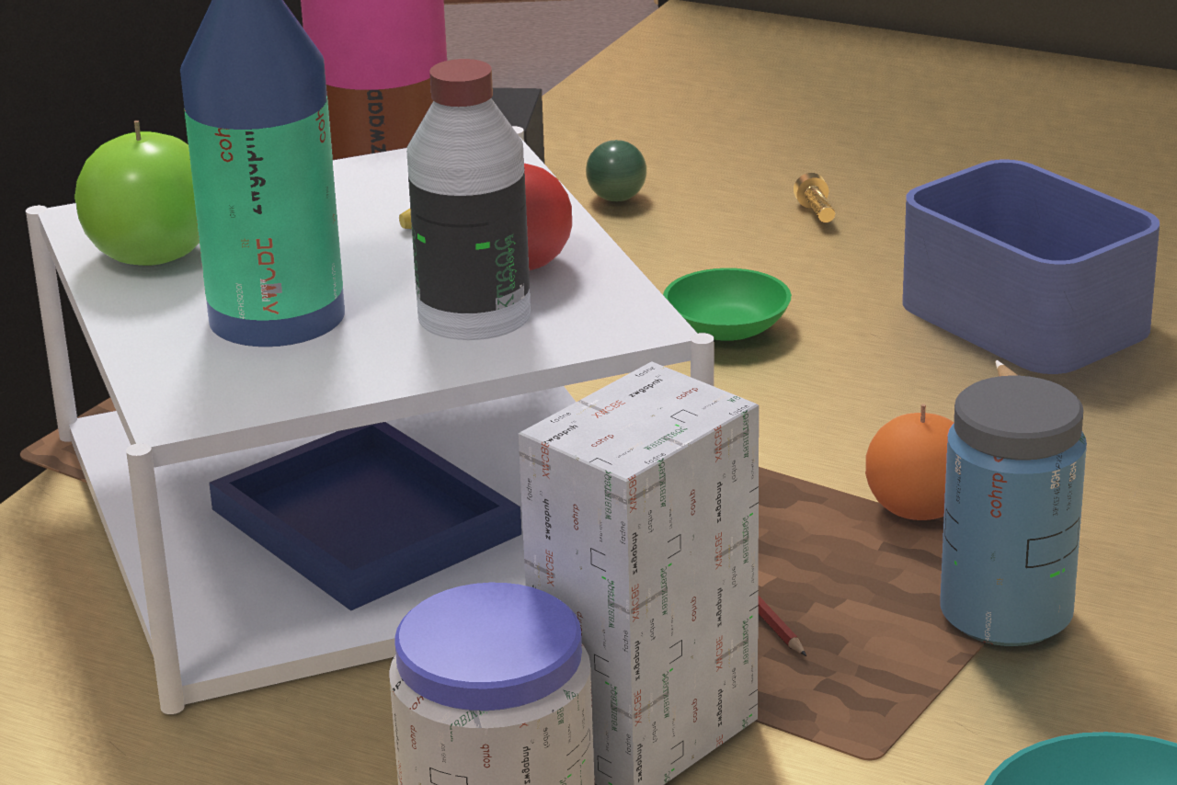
From where the picture was taken, the bottle at <468, 210> is about 4.0 feet away.
The distance from the camera to the tray at <365, 511> is 4.5 feet.
Comparing how far the bowl at <729, 301> and the jar at <492, 690> are from the camera, the farther is the bowl.
Going straight from point <198, 418> to the tray at <365, 511> covers 0.6 feet.
The vector from the jar at <492, 690> to the bowl at <729, 301> has a length of 1.9 feet.
Relative to the camera, point <359, 459> sits at a depth of 4.6 feet.
The distance from the camera to point <435, 191> comes out to 4.0 feet.
The estimated distance from point <359, 459> to the bottle at <468, 210> is 0.8 feet.
